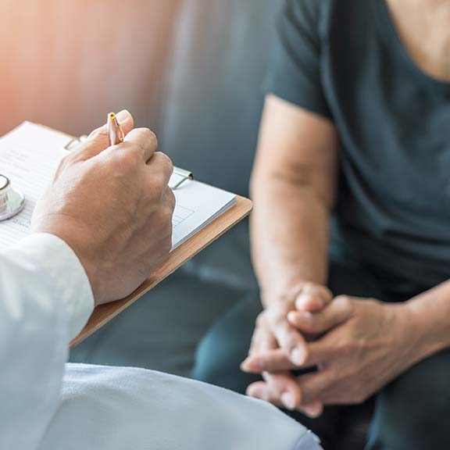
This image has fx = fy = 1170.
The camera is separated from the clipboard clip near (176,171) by 31.6 inches.
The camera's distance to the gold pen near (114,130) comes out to 27.7 inches.
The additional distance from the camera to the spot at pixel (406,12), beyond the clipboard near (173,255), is 11.7 inches.
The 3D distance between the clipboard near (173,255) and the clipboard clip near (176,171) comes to 3.6 inches.
